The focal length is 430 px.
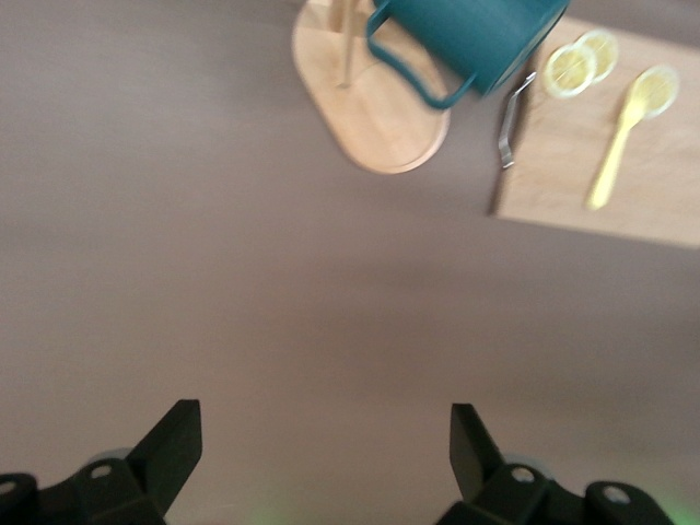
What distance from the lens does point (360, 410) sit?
24.63 inches

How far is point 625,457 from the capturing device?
73.0cm

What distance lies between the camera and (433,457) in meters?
0.67

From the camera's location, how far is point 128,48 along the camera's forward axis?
0.45 m

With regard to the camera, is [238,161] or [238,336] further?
[238,336]

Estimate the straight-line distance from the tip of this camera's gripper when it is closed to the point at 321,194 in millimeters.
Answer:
395

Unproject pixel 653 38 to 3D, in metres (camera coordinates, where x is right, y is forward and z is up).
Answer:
(0.371, 0.520, 0.282)

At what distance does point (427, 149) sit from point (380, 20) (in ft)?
0.50

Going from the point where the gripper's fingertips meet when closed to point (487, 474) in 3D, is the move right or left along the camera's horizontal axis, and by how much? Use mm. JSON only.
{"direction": "right", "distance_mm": 47}

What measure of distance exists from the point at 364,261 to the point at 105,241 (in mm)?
319

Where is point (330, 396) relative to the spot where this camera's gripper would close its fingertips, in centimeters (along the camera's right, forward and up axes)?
(-2.2, 44.7, -12.4)

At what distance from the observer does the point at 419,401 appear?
63.6cm

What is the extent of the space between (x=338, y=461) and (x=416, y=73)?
551 millimetres

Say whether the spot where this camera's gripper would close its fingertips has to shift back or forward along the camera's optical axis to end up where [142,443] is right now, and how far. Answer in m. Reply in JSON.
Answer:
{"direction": "back", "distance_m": 0.046}

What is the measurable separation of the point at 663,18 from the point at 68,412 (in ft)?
3.00

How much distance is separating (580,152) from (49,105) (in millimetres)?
629

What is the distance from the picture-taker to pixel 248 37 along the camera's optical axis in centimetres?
46.8

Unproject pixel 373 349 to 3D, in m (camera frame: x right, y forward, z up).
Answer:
(0.028, 0.599, -0.116)

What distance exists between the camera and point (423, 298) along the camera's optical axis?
0.59 metres

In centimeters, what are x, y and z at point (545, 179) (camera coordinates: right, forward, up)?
(24.8, 54.6, 11.3)

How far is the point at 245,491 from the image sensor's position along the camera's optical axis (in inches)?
25.11

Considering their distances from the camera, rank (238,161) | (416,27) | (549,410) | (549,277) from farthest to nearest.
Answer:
1. (549,410)
2. (549,277)
3. (238,161)
4. (416,27)

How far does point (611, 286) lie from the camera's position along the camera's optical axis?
2.051 feet

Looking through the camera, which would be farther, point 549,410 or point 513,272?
point 549,410

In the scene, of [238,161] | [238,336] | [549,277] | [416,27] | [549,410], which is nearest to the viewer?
[416,27]

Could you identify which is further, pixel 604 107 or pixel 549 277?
pixel 549 277

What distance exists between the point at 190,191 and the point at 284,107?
0.15 m
